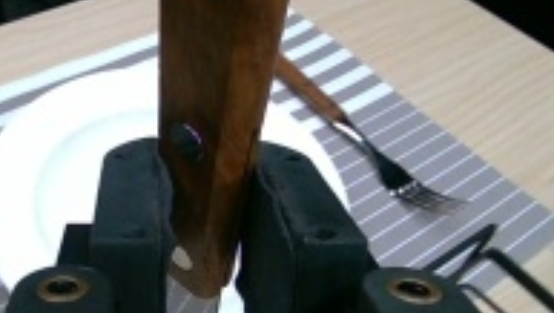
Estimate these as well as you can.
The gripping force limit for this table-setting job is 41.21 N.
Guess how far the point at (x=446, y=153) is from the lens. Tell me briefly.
Maybe 18.5 in.
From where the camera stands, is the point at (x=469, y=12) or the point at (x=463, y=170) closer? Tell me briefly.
The point at (x=463, y=170) is in front.
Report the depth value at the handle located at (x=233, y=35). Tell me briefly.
About 3.0 in from the camera.
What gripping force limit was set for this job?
41.21 N
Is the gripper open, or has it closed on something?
It is closed around a brown wooden piece.
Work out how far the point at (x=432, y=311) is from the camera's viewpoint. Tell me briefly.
Looks like 2.8 in.
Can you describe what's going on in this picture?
A dark gripper is holding a brown wooden piece with a round metal rivet over a table. Below it are a white plate and a fork with a wooden handle, resting on a grey and white striped placemat. The tabletop looks like light wood.
